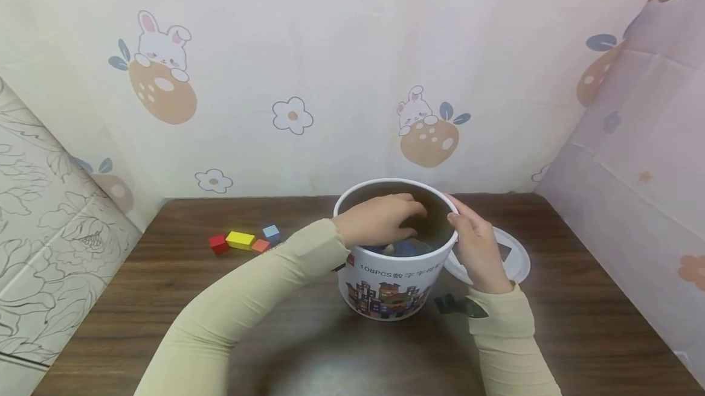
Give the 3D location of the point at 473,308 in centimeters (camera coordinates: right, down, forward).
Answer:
(15.6, 15.9, 36.9)

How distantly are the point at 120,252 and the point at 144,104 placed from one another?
352 millimetres

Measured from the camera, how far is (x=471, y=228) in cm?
37.5

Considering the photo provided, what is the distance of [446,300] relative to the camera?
0.407m

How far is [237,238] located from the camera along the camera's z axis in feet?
1.969

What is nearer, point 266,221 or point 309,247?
point 309,247

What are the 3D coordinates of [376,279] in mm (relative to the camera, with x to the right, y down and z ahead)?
(33, 125, 386)

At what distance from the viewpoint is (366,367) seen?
0.435 metres

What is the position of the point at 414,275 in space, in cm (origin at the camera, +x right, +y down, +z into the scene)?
(8.2, 11.5, 37.5)

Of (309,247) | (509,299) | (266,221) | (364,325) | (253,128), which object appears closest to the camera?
(309,247)

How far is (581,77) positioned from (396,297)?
0.535m

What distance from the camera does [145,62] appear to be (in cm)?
48.5

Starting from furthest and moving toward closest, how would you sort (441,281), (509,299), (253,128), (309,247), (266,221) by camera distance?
1. (266,221)
2. (253,128)
3. (441,281)
4. (509,299)
5. (309,247)

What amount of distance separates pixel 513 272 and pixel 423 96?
42.9 centimetres

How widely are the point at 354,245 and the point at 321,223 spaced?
0.050 metres

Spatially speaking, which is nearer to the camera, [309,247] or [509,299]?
[309,247]

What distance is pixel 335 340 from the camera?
0.472 metres

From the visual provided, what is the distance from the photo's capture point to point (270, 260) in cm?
31.5

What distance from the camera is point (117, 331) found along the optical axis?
458 millimetres

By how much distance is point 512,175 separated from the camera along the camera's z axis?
0.717 m

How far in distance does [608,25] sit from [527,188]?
395 millimetres

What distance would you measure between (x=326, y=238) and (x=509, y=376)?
291 millimetres
